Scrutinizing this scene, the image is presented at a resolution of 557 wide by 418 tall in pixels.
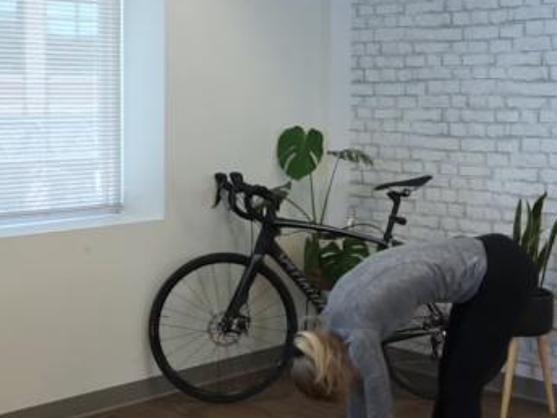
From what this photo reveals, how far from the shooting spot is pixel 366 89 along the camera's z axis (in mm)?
5966

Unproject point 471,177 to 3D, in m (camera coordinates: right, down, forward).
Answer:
(0.99, -0.16, 5.56)

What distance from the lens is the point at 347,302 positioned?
3.42 m

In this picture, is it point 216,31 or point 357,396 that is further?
point 216,31

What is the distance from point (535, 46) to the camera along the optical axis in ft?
17.4

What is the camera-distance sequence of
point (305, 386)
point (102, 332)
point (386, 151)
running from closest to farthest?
point (305, 386), point (102, 332), point (386, 151)

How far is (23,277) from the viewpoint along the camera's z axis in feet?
15.3

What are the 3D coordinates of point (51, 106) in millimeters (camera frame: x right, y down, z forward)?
(-1079, -488, 5063)

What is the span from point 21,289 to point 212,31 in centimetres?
165

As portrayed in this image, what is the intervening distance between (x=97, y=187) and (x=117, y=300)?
2.00 feet

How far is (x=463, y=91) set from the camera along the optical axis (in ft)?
18.3

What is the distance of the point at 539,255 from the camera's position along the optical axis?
5.16 metres

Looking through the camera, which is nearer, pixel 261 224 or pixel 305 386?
pixel 305 386

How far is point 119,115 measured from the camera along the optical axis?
5.38 meters

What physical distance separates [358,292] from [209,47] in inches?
91.6

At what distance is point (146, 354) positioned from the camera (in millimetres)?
5226

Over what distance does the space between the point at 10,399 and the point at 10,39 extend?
1618mm

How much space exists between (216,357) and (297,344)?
88.4 inches

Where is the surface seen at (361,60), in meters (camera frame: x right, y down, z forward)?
(0.46, -0.82, 5.97)

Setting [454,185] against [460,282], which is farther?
[454,185]

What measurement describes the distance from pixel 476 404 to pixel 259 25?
268 cm

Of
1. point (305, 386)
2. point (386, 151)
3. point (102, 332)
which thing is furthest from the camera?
point (386, 151)

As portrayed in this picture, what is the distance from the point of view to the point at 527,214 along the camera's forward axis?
5.37 meters
